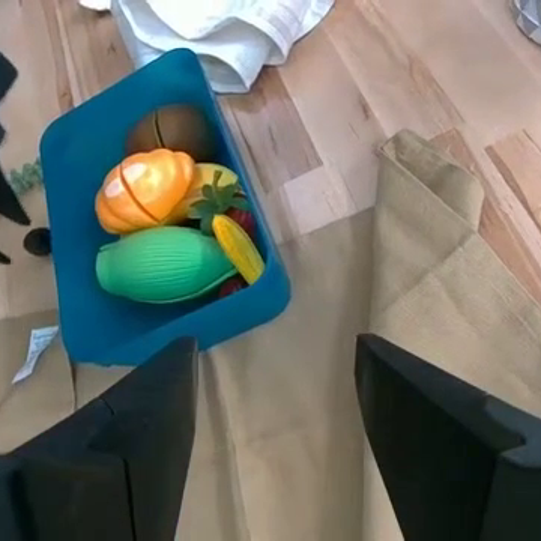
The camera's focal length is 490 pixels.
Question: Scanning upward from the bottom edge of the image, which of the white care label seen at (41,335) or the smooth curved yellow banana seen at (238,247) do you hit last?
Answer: the smooth curved yellow banana

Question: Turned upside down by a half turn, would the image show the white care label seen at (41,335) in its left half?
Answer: no

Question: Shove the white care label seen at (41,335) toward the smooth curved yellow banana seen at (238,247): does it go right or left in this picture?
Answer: right

